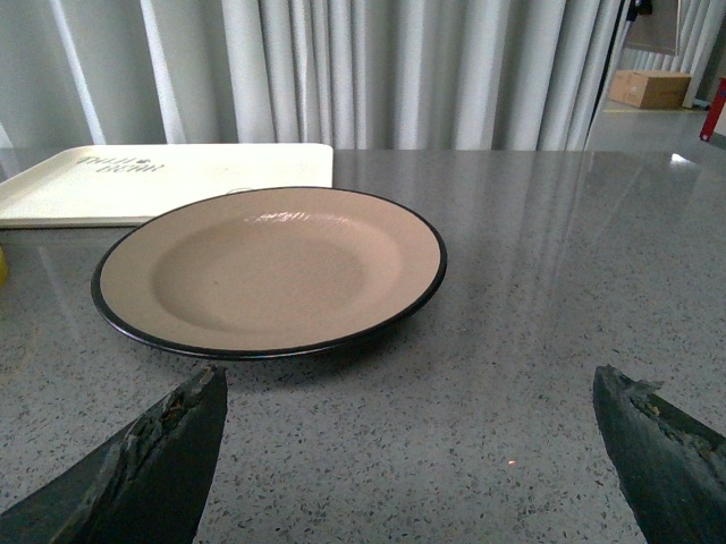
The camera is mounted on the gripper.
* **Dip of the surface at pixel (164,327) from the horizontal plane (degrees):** 23 degrees
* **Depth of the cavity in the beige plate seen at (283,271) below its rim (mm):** 35 mm
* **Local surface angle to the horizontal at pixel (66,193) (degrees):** 1 degree
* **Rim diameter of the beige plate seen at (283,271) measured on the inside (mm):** 204 mm
